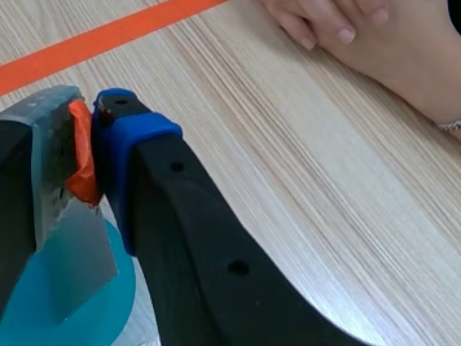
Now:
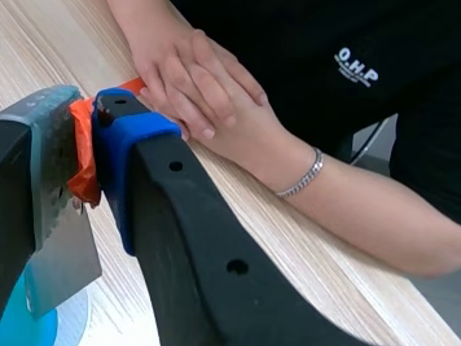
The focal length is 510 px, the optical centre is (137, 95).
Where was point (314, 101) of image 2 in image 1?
out of view
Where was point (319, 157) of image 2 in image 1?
out of view
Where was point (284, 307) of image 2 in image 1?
on the gripper
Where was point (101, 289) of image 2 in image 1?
hidden
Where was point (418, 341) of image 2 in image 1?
out of view
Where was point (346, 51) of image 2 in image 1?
out of view
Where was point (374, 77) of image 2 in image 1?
out of view
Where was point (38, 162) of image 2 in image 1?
on the gripper
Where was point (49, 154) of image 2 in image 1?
on the gripper
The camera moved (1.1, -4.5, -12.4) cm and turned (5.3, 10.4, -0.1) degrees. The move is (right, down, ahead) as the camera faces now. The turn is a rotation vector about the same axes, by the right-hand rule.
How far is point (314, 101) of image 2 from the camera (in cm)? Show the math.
Same point in image 1: out of view, so can't triangulate
Depth ≈ 64.1 cm
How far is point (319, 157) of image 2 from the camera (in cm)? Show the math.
Same point in image 1: out of view, so can't triangulate
Depth ≈ 53.1 cm
